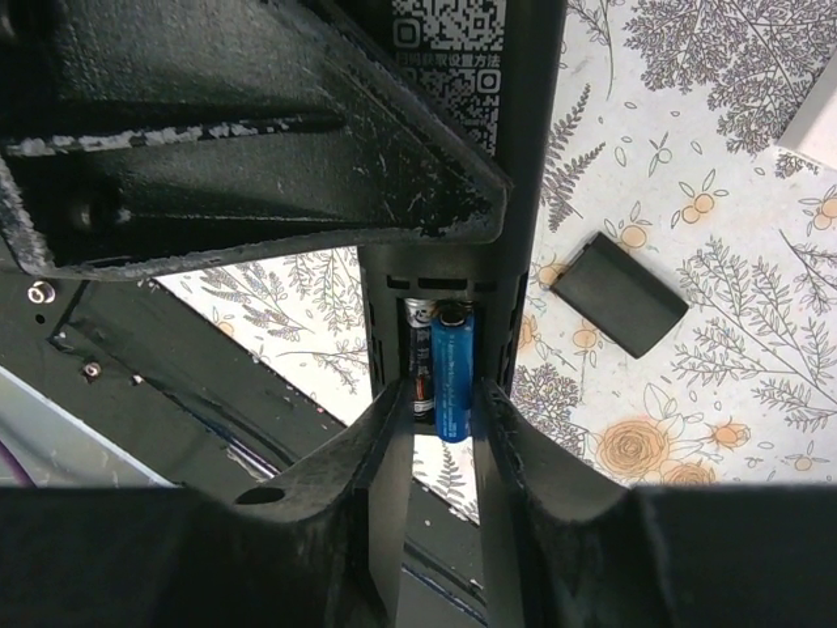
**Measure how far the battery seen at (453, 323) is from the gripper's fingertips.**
Close to 2.5 cm.

